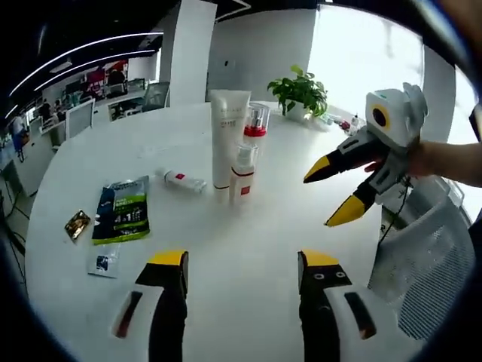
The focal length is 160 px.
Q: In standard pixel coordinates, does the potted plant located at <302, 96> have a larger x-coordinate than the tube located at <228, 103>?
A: Yes
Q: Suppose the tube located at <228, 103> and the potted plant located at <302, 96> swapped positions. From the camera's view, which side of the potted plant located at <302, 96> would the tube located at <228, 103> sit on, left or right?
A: Right
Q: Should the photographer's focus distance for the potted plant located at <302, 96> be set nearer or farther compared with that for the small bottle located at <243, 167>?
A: Farther
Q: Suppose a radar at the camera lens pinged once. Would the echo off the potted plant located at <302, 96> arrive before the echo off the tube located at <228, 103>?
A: No
